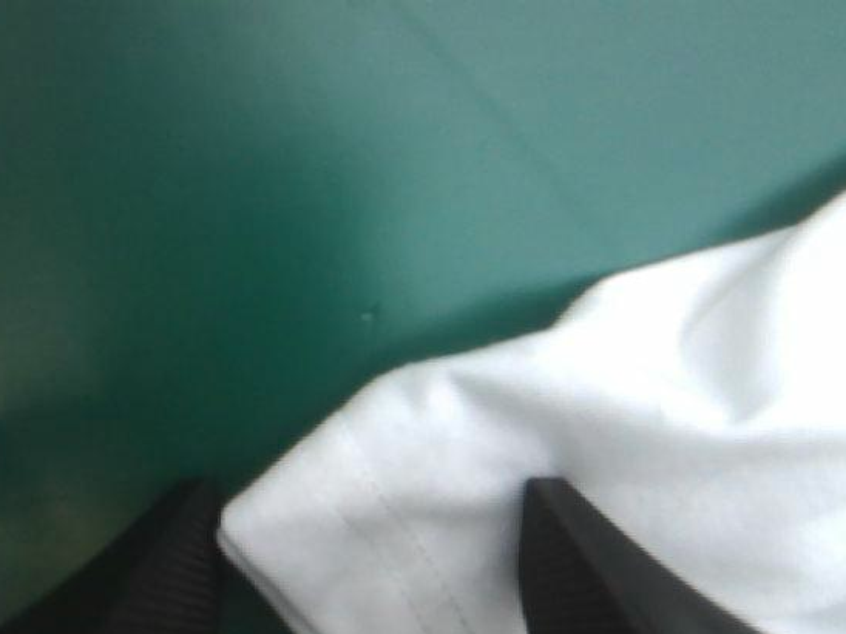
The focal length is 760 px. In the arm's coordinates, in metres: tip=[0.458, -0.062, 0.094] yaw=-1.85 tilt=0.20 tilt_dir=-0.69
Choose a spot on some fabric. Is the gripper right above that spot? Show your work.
Fabric: pixel (697, 397)
Where the gripper would land: (380, 532)
Offset right in the image ≈ 0.049 m
Offset up in the image ≈ 0.020 m
Image right, in the arm's axes = (cos(yaw), sin(yaw)) = (cos(-1.85), sin(-1.85)) = (-0.276, -0.961)
Image up, in the arm's axes = (-sin(yaw), cos(yaw)) = (0.961, -0.276)
Move = offset right · image right + offset up · image up = 0.049 · (-0.276, -0.961) + 0.020 · (0.961, -0.276) = (0.006, -0.053) m
Goal = tip + move = (0.458, -0.062) + (0.006, -0.053) = (0.464, -0.115) m
Length of the move = √(0.006² + (-0.053)²) = 0.053 m
Lined up (within 0.02 m)? 0.053 ≥ 0.02, so no
